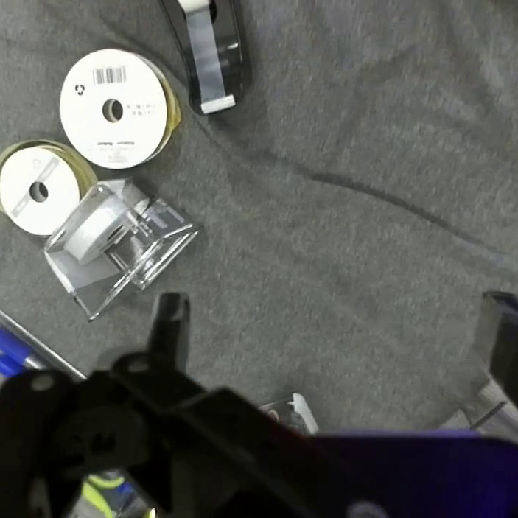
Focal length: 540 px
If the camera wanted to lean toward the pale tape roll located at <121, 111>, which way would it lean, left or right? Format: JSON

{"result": "left"}

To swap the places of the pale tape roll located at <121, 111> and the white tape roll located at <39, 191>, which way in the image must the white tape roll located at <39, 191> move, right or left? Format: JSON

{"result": "right"}

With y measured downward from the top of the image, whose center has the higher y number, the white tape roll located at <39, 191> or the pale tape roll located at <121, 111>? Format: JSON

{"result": "the white tape roll"}

